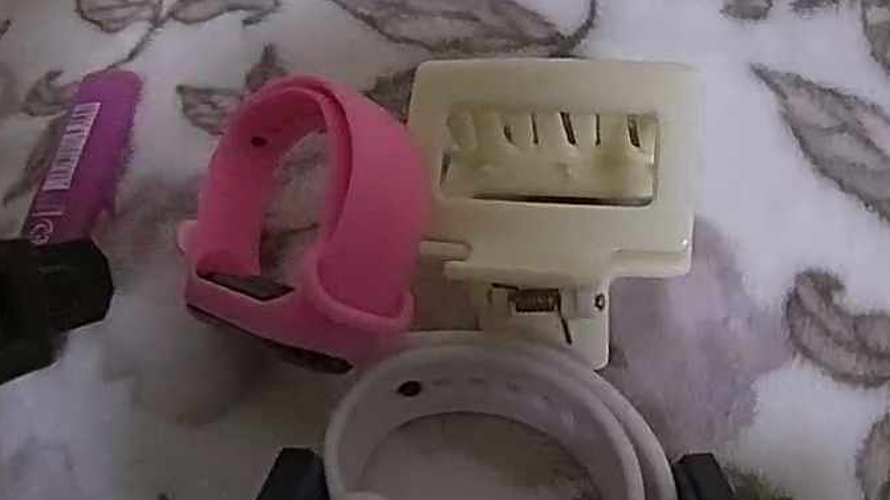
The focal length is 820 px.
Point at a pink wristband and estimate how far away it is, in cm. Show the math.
Pixel: (344, 304)
Opposite edges: (267, 341), (371, 102)
Apparent span = √((371 - 267)² + (341 - 102)²) = 261 px
Real span ≈ 4.3 cm
Distance from the camera = focal length × real span / apparent span = 820 × 4.3 / 261 = 13.5 cm
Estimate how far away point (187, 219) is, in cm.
17.6
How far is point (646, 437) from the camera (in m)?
0.118
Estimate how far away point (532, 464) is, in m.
0.137
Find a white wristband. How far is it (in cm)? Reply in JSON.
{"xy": [543, 387], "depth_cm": 12.9}
